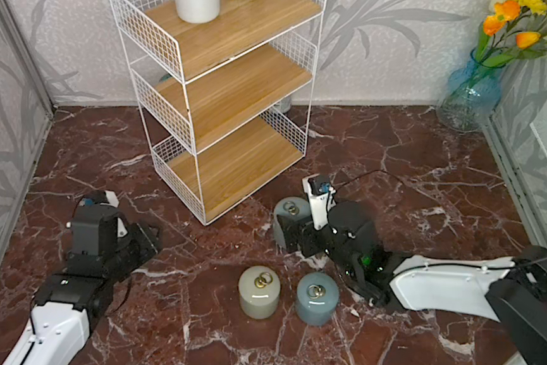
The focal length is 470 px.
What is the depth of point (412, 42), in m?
1.139
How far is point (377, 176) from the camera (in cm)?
109.2
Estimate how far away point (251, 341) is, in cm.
85.4
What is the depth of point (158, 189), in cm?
106.0
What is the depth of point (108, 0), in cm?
103.7
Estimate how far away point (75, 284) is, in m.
0.601
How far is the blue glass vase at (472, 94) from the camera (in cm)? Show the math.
Opposite edges: (453, 130), (490, 57)
Real span ≈ 19.9 cm
Apparent span = sqrt((490 - 453)^2 + (130 - 57)^2) = 82 px
Depth = focal length * real span / apparent span = 470 * 19.9 / 82 = 114.1 cm
